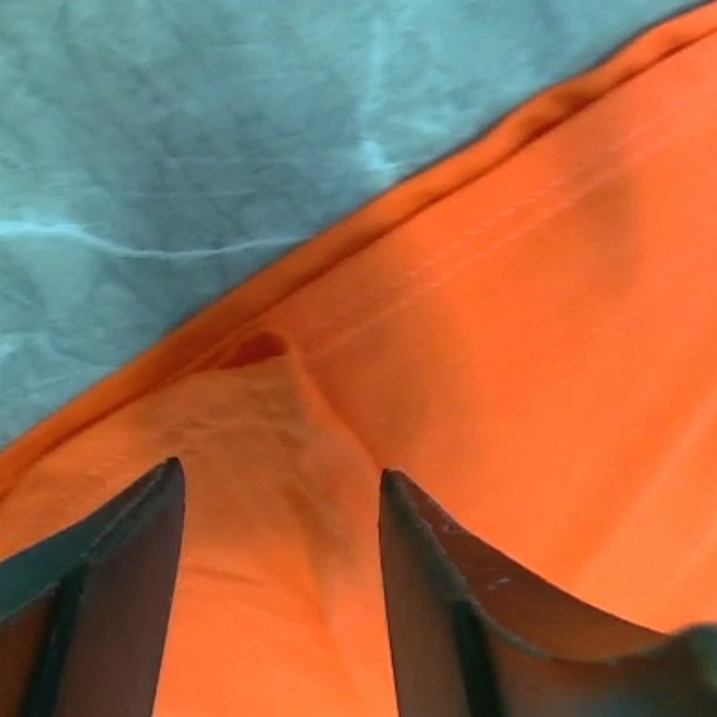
Prompt: Looking at the image, is the orange cloth located at column 614, row 328 situated on the gripper's left or right?
Response: Right

Prompt: what's the forward distance to the orange cloth located at column 614, row 328 from the fingertips along the gripper's pointing direction
Use inches.
Response: 1.9 in

